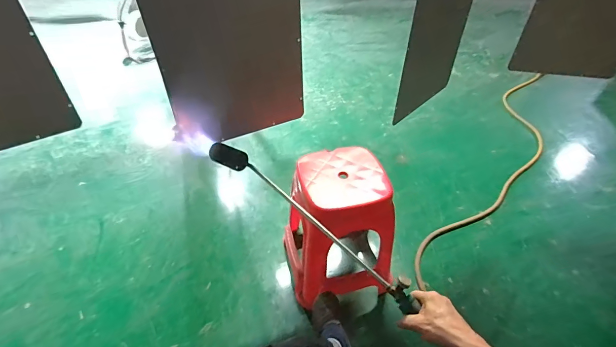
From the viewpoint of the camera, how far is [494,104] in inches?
85.89

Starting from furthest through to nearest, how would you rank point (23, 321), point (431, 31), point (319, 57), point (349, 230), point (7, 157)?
point (319, 57)
point (7, 157)
point (23, 321)
point (349, 230)
point (431, 31)

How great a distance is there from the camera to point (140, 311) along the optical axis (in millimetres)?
1172

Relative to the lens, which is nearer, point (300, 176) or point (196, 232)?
point (300, 176)

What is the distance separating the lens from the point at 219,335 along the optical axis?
1.08 meters

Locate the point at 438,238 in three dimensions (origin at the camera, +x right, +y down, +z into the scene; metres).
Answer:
(0.519, 0.258, 1.332)

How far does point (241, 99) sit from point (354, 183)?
0.41 meters

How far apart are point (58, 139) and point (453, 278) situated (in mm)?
2201

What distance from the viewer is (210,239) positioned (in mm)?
1384

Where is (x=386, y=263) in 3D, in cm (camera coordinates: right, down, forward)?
(28.7, 32.7, 122.2)

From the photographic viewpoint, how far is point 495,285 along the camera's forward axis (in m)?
1.20

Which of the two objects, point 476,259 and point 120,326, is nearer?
point 120,326

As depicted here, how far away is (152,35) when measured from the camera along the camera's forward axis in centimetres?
74.8

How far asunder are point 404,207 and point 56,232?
154.6 centimetres

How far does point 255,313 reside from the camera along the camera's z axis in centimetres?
116.0

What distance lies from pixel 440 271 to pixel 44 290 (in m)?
1.49

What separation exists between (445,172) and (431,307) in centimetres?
124.1

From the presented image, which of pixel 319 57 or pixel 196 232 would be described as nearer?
pixel 196 232

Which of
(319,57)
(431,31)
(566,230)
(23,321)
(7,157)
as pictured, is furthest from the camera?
(319,57)

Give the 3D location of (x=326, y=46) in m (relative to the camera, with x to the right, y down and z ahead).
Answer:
(0.158, -1.053, 2.786)

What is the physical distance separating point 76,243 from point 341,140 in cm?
135.4

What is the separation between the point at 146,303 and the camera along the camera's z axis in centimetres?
119.1

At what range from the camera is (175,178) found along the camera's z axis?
1.72 m
